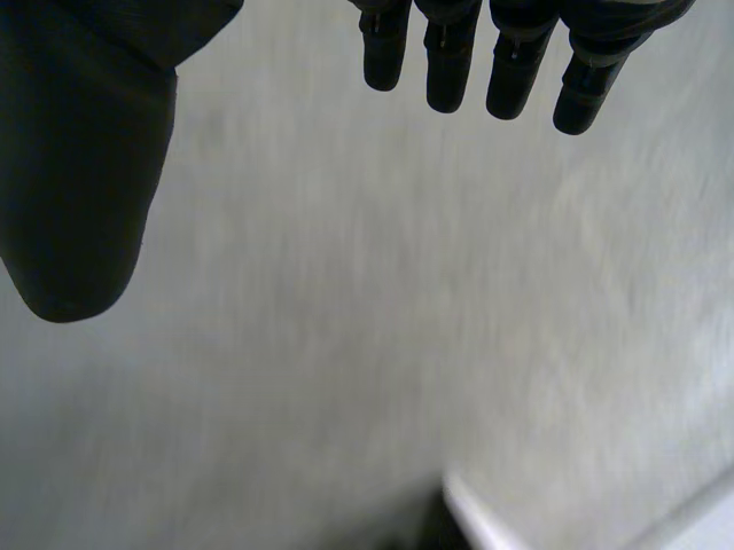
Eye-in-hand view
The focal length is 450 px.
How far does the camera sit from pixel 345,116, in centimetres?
It's 64.3 centimetres away.
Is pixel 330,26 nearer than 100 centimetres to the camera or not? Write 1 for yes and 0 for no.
1
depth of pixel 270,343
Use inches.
Maybe 29.7 inches.
